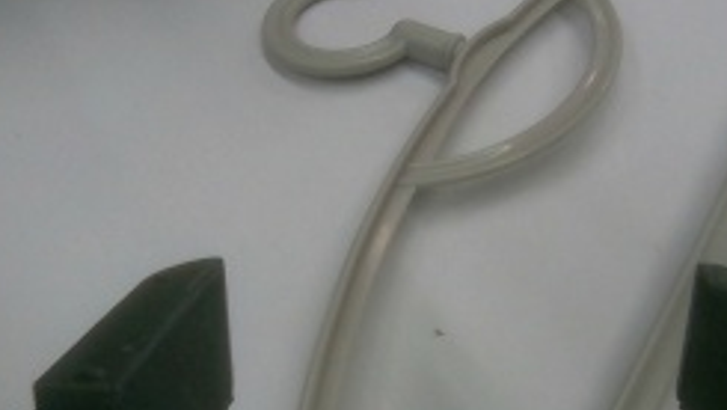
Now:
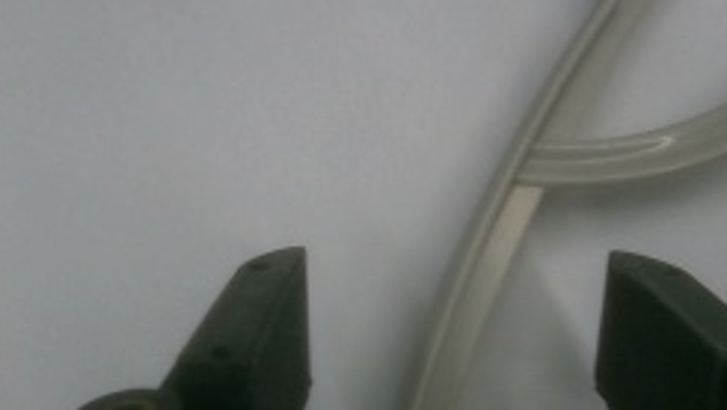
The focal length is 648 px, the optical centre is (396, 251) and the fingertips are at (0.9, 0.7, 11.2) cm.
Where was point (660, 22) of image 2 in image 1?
[486, 100]
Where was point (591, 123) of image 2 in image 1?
[445, 152]
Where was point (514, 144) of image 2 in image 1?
[395, 165]
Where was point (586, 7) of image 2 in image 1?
[437, 94]
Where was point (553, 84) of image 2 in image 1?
[418, 132]
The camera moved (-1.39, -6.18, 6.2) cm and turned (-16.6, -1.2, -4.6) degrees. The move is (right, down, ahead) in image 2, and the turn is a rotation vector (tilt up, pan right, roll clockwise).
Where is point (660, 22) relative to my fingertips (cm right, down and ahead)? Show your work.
In image 1: (486, 100)
Lens distortion: small
Without the rotation = (486, 100) rotated by (16.6, 1.2, 4.6) degrees = (533, -110)
Parallax in y = -110 − 22 = -132 px
Pixels from centre = -110 − 251 = -361 px
Depth = (focal length × move down − pixels from centre × move ahead) / parallax = (648 × (-6.18) − (-361) × 6.2) / (-132) = (-4004.64 − (-2238.2)) / (-132) = -1766.44 / (-132) = 13.4 cm
Right of the camera = (x − centre x) × depth / focal length = (660 − 396) × 13.4 / 648 = 5.5 cm
Down from the camera = (y − centre y) × depth / focal length = (22 − 251) × 13.4 / 648 = -4.7 cm
From the fingertips = (right, down, depth) − fingertips = (5.5, -4.7, 13.4) − (0.9, 0.7, 11.2) = (4.6, -5.4, 2.2) cm
Would closing now pinch that exact spot? no
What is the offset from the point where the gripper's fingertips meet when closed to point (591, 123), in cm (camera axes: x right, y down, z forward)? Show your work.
In image 1: (445, 152)
Lens distortion: small
Without the rotation = (445, 152) rotated by (16.6, 1.2, 4.6) degrees = (481, -50)
Parallax in y = -50 − 123 = -173 px
Pixels from centre = -50 − 251 = -301 px
Depth = (focal length × move down − pixels from centre × move ahead) / parallax = (648 × (-6.18) − (-301) × 6.2) / (-173) = (-4004.64 − (-1866.2)) / (-173) = -2138.44 / (-173) = 12.4 cm
Right of the camera = (x − centre x) × depth / focal length = (591 − 396) × 12.4 / 648 = 3.7 cm
Down from the camera = (y − centre y) × depth / focal length = (123 − 251) × 12.4 / 648 = -2.4 cm
From the fingertips = (right, down, depth) − fingertips = (3.7, -2.4, 12.4) − (0.9, 0.7, 11.2) = (2.8, -3.1, 1.2) cm
Would closing now pinch that exact spot? no
